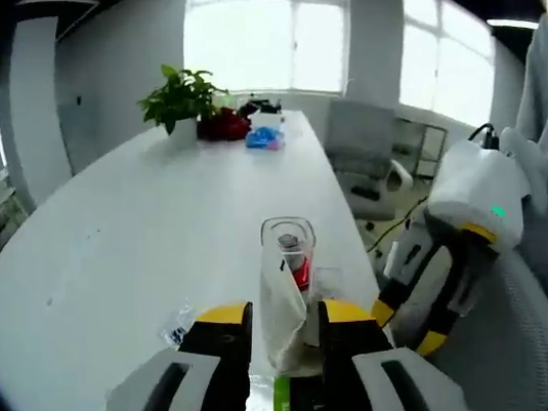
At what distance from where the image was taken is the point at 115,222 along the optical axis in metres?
0.42

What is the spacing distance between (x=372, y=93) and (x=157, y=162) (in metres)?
2.10

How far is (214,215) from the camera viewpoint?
450mm

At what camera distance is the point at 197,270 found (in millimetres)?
325

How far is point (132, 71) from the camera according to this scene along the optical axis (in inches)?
65.82

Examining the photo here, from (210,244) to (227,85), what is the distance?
2.06 metres

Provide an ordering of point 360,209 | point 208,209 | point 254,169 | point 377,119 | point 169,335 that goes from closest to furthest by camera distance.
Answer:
point 169,335, point 208,209, point 254,169, point 360,209, point 377,119

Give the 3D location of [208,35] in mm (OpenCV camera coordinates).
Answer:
(-666, -1712, 1614)

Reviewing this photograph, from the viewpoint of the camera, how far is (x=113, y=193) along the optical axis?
1.794 ft

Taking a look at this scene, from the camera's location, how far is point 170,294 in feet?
0.92

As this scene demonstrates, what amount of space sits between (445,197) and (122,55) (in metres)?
2.85

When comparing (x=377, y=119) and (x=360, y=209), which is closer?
(x=360, y=209)

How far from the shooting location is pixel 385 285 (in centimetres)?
16.0

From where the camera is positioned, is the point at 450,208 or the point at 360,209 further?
the point at 360,209

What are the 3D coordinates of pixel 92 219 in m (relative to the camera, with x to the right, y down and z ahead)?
(-0.485, 0.035, 0.429)

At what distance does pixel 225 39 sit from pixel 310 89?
3.376 ft

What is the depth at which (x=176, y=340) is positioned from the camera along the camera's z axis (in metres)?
0.22

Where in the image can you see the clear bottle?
[288,241]
